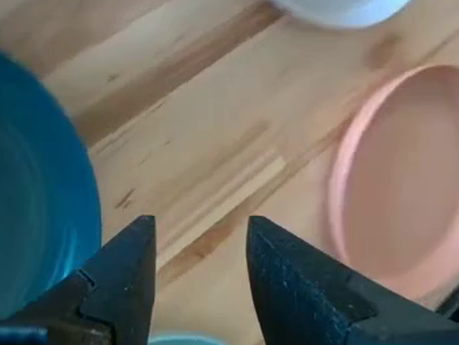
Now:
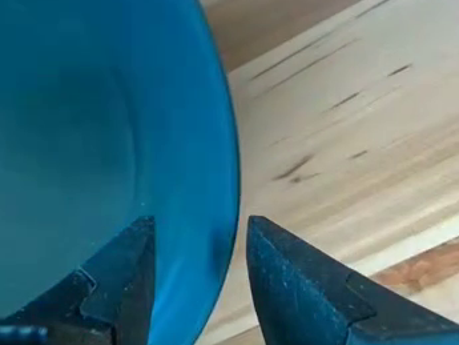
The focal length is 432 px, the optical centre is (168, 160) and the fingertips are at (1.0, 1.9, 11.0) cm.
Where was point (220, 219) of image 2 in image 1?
[91, 229]
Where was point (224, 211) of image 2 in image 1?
[92, 224]
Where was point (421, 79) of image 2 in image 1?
[180, 143]
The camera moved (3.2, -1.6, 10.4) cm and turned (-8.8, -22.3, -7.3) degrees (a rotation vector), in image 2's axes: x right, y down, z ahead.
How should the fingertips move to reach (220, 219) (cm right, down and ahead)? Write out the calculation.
In image 1: (91, 229)
Lens distortion: small
With the camera's turn undone = (91, 229) rotated by (8.8, 22.3, 7.3) degrees = (257, 162)
Shift in y = 162 - 219 = -57 px
Pixels from centre = 162 - 160 = 2 px
Depth = (focal length × move down - pixels from centre × move ahead) / shift = (432 × (-1.6) - 2 × 10.4) / (-57) = (-691.2 - 20.8) / (-57) = -712 / (-57) = 12.5 cm
Right of the camera = (x - centre x) × depth / focal length = (220 - 168) × 12.5 / 432 = 1.5 cm
Down from the camera = (y - centre y) × depth / focal length = (219 - 160) × 12.5 / 432 = 1.7 cm
Offset = (right, down, depth) - fingertips = (1.5, 1.7, 12.5) - (1.0, 1.9, 11.0) = (0.5, -0.2, 1.5) cm
Between the fingers? no
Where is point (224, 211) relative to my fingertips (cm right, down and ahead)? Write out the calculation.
In image 1: (92, 224)
Lens distortion: small
With the camera's turn undone = (92, 224) rotated by (8.8, 22.3, 7.3) degrees = (259, 157)
Shift in y = 157 - 211 = -54 px
Pixels from centre = 157 - 160 = -3 px
Depth = (focal length × move down - pixels from centre × move ahead) / shift = (432 × (-1.6) - (-3) × 10.4) / (-54) = (-691.2 - (-31.2)) / (-54) = -660 / (-54) = 12.2 cm
Right of the camera = (x - centre x) × depth / focal length = (224 - 168) × 12.2 / 432 = 1.6 cm
Down from the camera = (y - centre y) × depth / focal length = (211 - 160) × 12.2 / 432 = 1.4 cm
Offset = (right, down, depth) - fingertips = (1.6, 1.4, 12.2) - (1.0, 1.9, 11.0) = (0.6, -0.5, 1.2) cm
Between the fingers? maybe
